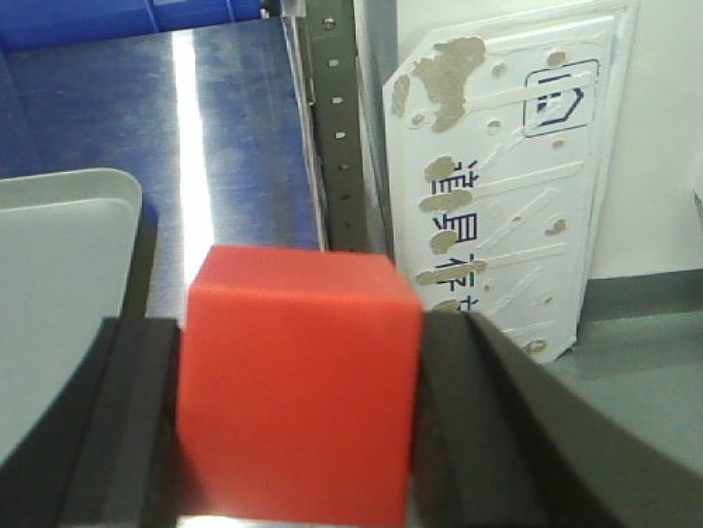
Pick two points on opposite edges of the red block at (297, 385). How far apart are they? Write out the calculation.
Physical size ≈ 3.2 cm
Endpoints: (179, 377), (414, 394)
Size in the image = √((414 - 179)² + (394 - 377)²) = 236 px
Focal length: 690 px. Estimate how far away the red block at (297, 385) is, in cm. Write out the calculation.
Depth = focal length × physical size / size in the image = 690 × 3.2 / 236 = 9.4 cm
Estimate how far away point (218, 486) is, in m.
0.10
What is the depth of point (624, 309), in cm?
124.9
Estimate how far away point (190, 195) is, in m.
0.42
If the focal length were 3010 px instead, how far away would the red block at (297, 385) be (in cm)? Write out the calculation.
Depth = focal length × physical size / size in the image = 3010 × 3.2 / 236 = 40.8 cm
